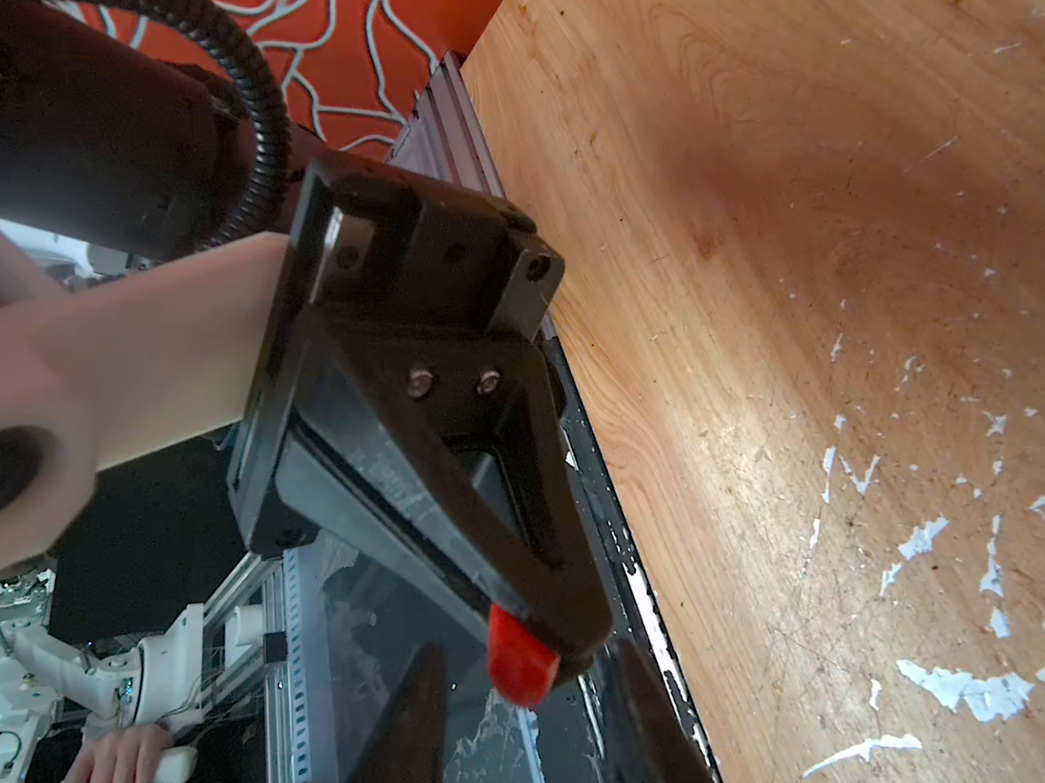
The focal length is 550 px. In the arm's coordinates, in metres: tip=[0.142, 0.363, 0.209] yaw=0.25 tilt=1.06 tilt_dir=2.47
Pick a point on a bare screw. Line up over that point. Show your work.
Bare screw: at (421, 381)
Going straight down, the gripper lands at: (555, 666)
Gap right in the image ≈ -0.030 m
Gap up in the image ≈ 0.053 m
Image right, in the arm's axes = (cos(yaw), sin(yaw)) = (cos(0.25), sin(0.25)) = (0.969, 0.247)
Image up, in the arm's axes = (-sin(yaw), cos(yaw)) = (-0.247, 0.969)
Move = gap right * image right + gap up * image up = -0.030 * (0.969, 0.247) + 0.053 * (-0.247, 0.969) = (-0.042, 0.044) m
New position = tip + move = (0.142, 0.363) + (-0.042, 0.044) = (0.100, 0.407) m
Length of the move = sqrt((-0.042)^2 + 0.044^2) = 0.061 m
Lined up before the move (within 0.02 m)? 0.061 >= 0.02, so no
